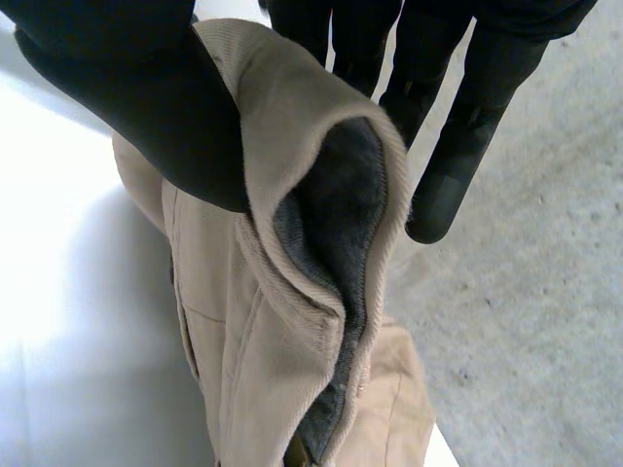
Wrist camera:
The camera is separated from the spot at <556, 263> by 547 millimetres.
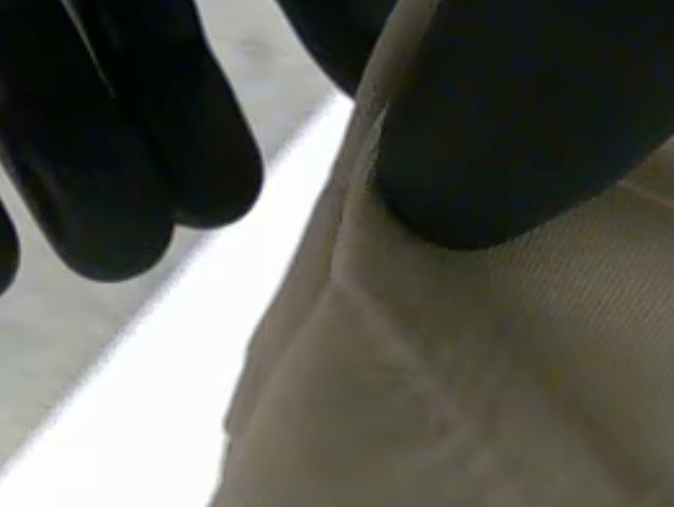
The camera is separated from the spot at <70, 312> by 689 millimetres.
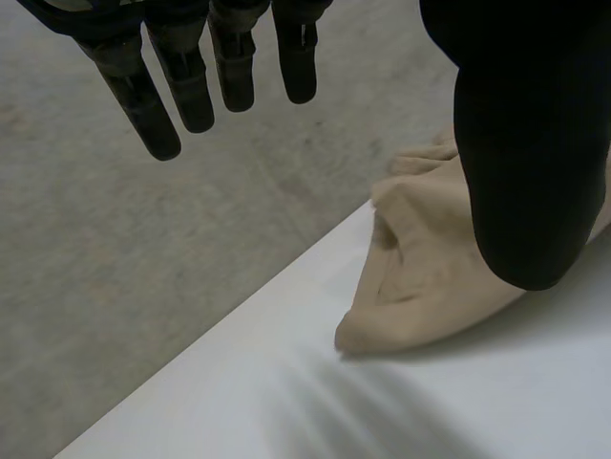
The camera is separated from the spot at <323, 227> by 681 millimetres.
